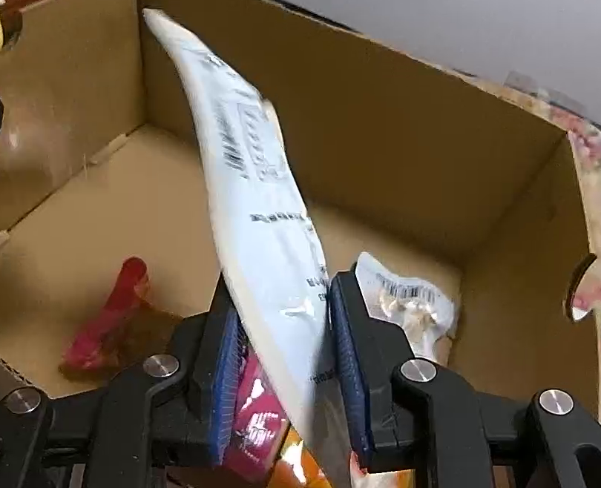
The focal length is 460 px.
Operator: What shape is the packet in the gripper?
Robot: Long, narrow and flat
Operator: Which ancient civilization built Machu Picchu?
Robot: The Inca built Machu Picchu in the 15th century.
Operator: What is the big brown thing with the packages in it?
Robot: It is an open cardboard box.
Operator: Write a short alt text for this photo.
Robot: A robot gripper holds a packet above an open box with several colorful packages inside.
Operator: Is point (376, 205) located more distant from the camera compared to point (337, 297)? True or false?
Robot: True.
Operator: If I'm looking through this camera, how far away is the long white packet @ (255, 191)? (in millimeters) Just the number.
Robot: 119
